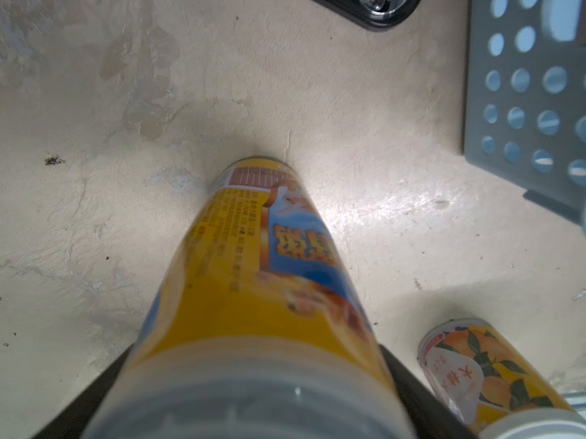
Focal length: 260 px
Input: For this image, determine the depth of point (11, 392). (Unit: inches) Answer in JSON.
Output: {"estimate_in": 9.0}
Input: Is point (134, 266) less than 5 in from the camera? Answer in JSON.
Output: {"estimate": false}
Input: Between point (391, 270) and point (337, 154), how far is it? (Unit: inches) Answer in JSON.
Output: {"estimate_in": 3.7}
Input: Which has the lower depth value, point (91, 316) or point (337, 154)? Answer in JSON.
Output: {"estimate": "point (337, 154)"}
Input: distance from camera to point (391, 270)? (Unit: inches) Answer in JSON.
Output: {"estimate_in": 8.1}
